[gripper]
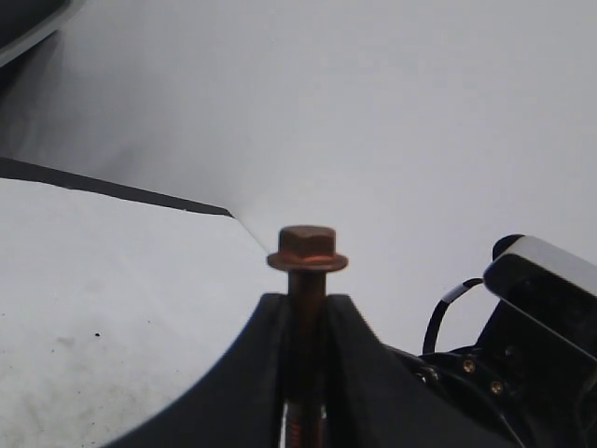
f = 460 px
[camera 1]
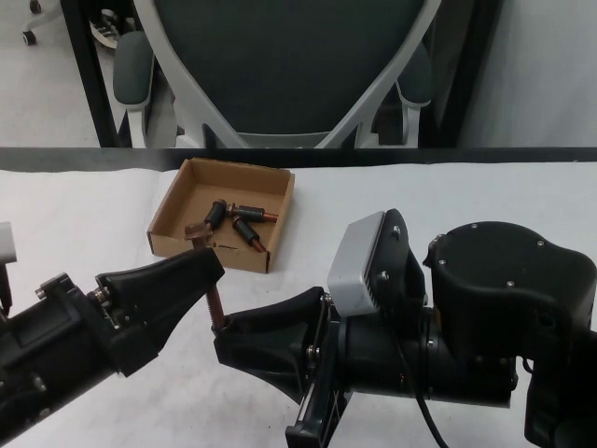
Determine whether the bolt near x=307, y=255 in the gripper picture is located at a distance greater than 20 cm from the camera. No.
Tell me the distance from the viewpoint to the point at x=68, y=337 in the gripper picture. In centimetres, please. Around 38.3 cm.
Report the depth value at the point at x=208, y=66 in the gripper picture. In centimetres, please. Around 101.0 cm.
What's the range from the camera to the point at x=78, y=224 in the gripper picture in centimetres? Around 52.8 cm.
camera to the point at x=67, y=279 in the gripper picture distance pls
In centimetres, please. Around 44.1 cm.
